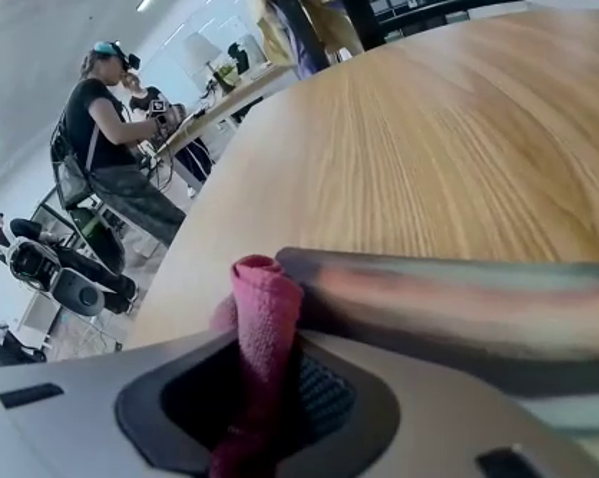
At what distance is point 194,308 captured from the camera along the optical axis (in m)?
0.168

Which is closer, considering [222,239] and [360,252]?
[360,252]

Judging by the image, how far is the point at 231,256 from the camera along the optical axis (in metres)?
0.185

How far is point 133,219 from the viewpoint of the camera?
3.119ft

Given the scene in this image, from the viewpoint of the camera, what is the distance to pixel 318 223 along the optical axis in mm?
163

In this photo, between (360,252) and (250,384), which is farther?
(360,252)

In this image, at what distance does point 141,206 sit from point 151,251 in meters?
1.468

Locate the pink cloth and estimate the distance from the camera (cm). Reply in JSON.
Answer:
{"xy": [267, 306], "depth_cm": 8.7}

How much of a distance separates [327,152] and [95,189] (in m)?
1.236

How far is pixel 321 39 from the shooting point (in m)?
0.498

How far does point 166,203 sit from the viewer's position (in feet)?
3.375

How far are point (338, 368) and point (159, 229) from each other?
3.996 ft

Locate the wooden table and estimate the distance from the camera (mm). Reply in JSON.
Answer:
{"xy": [444, 135], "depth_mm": 152}

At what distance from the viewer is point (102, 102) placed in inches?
24.65

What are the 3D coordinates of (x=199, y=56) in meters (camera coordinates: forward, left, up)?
(0.768, 0.464, 0.903)

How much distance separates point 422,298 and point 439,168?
95 mm

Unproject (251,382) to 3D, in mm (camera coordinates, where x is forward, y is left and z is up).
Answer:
(86, 20, -65)

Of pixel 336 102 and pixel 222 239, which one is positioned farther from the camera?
pixel 336 102

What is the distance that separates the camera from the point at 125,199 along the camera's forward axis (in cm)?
86.7
